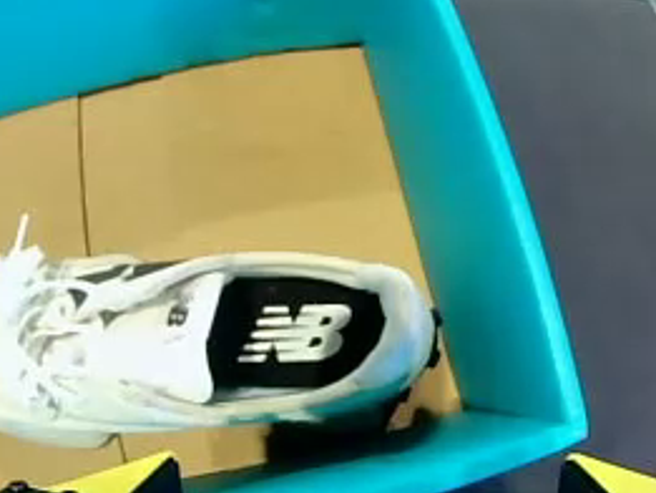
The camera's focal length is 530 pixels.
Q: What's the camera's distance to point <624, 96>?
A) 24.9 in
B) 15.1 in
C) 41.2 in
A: B) 15.1 in
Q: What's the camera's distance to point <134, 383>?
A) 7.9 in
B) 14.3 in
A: A) 7.9 in
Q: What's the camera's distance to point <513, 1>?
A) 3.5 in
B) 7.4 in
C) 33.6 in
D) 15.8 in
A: D) 15.8 in
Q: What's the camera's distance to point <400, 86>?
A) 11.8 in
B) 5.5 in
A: A) 11.8 in
